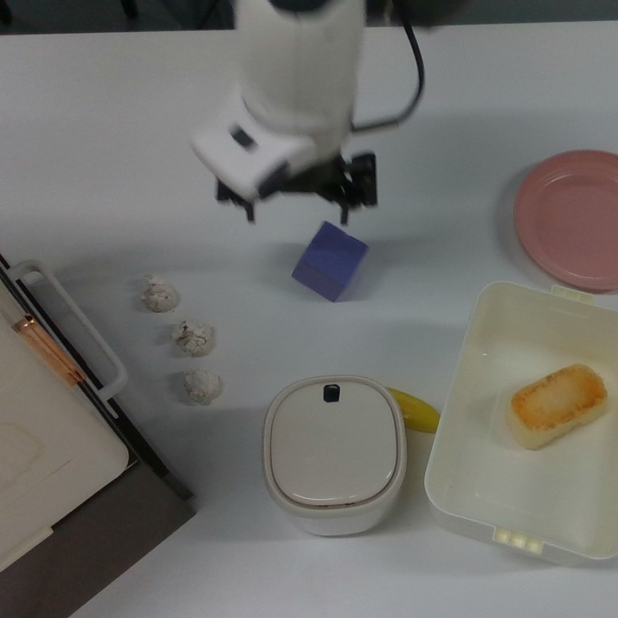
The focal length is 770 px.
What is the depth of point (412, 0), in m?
0.559
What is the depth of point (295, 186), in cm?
66.7
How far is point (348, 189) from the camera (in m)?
0.756
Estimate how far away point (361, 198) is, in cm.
75.3
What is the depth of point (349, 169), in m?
0.706
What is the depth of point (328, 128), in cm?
58.5
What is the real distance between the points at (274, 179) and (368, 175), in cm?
12.4
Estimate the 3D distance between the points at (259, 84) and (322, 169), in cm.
12.7
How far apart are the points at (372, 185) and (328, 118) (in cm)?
14.9
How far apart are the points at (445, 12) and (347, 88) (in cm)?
9.2
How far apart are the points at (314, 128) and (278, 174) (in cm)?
4.8
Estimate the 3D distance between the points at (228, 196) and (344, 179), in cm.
11.1
